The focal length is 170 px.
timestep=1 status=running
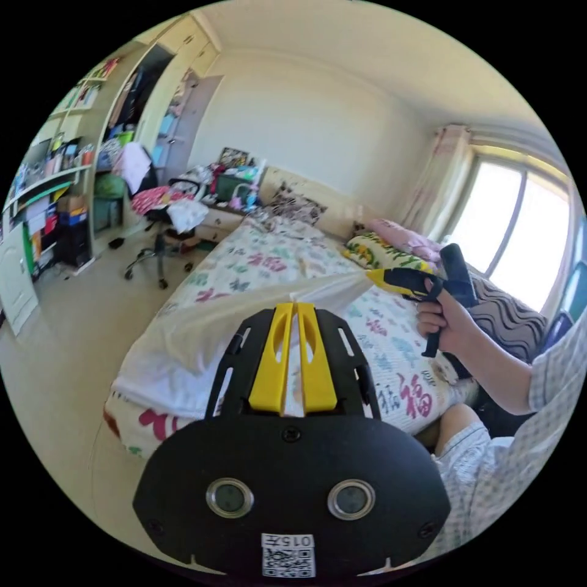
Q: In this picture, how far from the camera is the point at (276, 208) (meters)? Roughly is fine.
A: roughly 1.5 metres
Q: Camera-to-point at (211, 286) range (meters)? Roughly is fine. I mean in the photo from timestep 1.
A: roughly 0.5 metres
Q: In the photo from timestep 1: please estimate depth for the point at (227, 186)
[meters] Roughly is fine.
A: roughly 1.4 metres
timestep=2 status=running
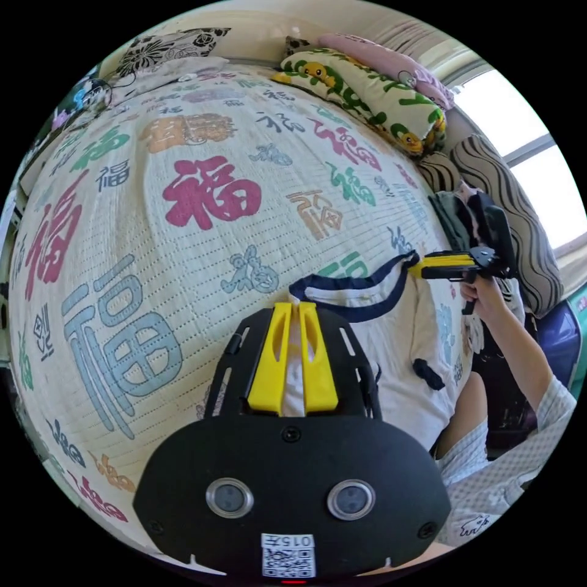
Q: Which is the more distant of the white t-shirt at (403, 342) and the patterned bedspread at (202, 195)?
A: the white t-shirt
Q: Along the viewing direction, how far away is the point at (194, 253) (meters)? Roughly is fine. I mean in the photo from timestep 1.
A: roughly 1.4 metres
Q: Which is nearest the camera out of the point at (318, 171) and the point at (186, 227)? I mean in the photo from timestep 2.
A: the point at (186, 227)
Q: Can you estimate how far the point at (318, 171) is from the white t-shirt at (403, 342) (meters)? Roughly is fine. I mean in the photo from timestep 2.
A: roughly 0.3 metres
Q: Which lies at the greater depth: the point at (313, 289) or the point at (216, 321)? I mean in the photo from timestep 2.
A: the point at (313, 289)
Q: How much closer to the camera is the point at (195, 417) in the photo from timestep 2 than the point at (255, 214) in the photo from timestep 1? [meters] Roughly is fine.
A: 1.3 metres
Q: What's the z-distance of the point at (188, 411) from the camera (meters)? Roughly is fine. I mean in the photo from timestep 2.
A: roughly 0.1 metres
